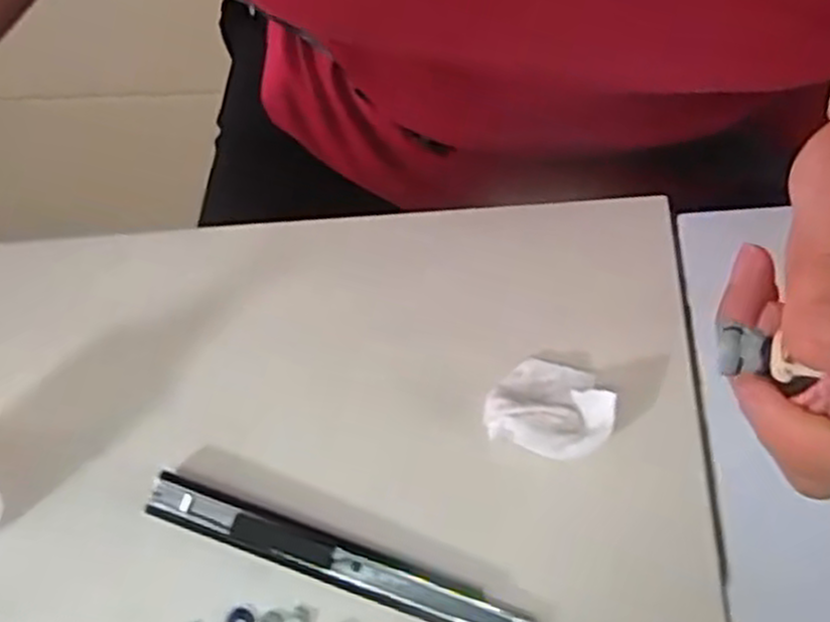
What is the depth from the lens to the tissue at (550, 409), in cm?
27.3
